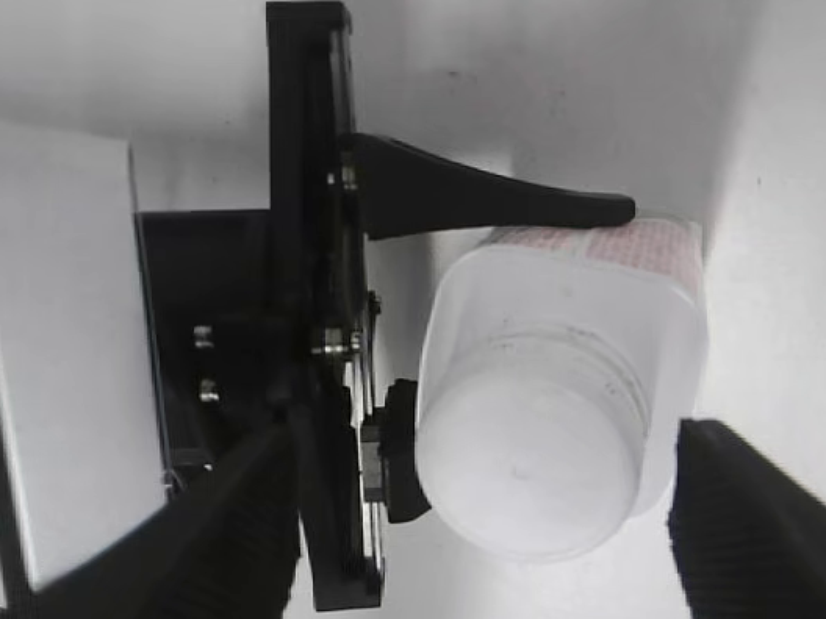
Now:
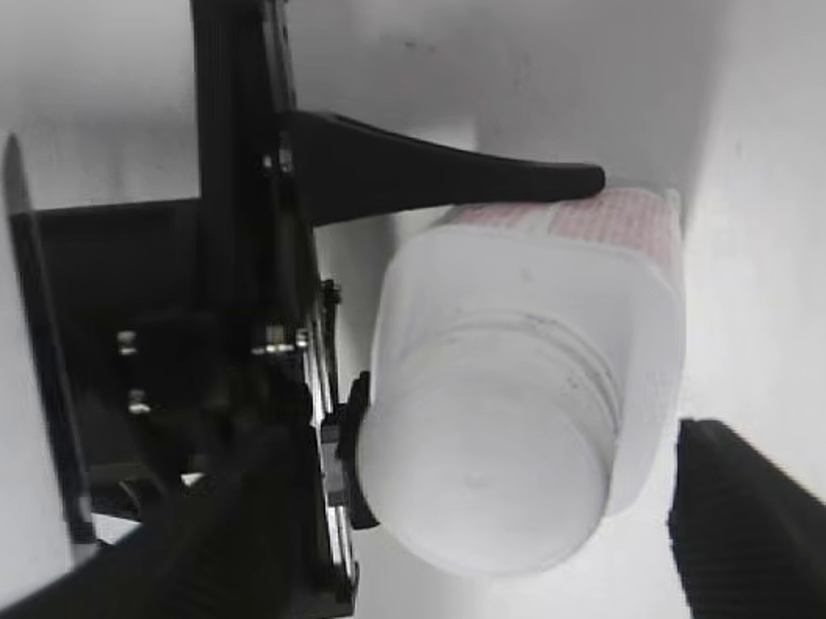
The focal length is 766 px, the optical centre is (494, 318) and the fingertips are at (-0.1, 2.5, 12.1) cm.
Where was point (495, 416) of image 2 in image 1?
[541, 414]
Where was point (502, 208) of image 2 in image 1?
[545, 232]
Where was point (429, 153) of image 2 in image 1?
[479, 177]
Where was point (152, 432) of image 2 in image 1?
[220, 420]
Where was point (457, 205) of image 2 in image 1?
[500, 227]
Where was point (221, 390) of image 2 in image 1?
[283, 384]
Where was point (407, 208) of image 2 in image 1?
[456, 227]
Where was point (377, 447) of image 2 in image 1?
[433, 439]
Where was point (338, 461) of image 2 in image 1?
[378, 459]
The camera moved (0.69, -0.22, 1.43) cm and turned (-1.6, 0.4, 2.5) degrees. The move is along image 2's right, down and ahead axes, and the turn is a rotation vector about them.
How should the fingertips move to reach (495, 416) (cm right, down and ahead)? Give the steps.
Match in image 1: (541, 414)
Lens distortion: small
Without the rotation = (541, 414) rotated by (1.6, -0.4, -2.5) degrees = (539, 390)
Shift in x = 539 − 495 = 44 px
Pixels from centre = 539 − 494 = 45 px
Depth = (focal length × move right − pixels from centre × move ahead) / shift = (766 × 0.69 − 45 × 1.43) / 44 = (528.54 − 64.35) / 44 = 464.19 / 44 = 10.5 cm
Right of the camera = (x − centre x) × depth / focal length = (495 − 494) × 10.5 / 766 = 0.0 cm
Down from the camera = (y − centre y) × depth / focal length = (416 − 318) × 10.5 / 766 = 1.3 cm
From the fingertips = (right, down, depth) − fingertips = (0.0, 1.3, 10.5) − (-0.1, 2.5, 12.1) = (0.1, -1.2, -1.6) cm
Between the fingers? maybe
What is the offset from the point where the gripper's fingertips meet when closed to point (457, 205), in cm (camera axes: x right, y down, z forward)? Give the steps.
Match in image 1: (500, 227)
Lens distortion: small
Without the rotation = (500, 227) rotated by (1.6, -0.4, -2.5) degrees = (490, 205)
Shift in x = 490 − 457 = 33 px
Pixels from centre = 490 − 494 = -4 px
Depth = (focal length × move right − pixels from centre × move ahead) / shift = (766 × 0.69 − (-4) × 1.43) / 33 = (528.54 − (-5.72)) / 33 = 534.26 / 33 = 16.2 cm
Right of the camera = (x − centre x) × depth / focal length = (457 − 494) × 16.2 / 766 = -0.8 cm
Down from the camera = (y − centre y) × depth / focal length = (205 − 318) × 16.2 / 766 = -2.4 cm
From the fingertips = (right, down, depth) − fingertips = (-0.8, -2.4, 16.2) − (-0.1, 2.5, 12.1) = (-0.7, -4.9, 4.1) cm
Between the fingers? no
